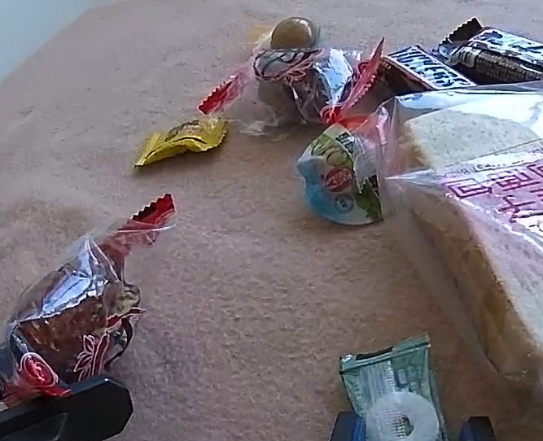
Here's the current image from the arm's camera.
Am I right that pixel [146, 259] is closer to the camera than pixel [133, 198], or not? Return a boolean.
True
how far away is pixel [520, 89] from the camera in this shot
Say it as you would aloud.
Fifteen centimetres
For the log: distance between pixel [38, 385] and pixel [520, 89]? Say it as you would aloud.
Seventeen centimetres
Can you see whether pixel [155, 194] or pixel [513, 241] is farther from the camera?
Pixel [155, 194]
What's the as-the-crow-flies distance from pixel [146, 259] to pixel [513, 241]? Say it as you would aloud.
Fourteen centimetres
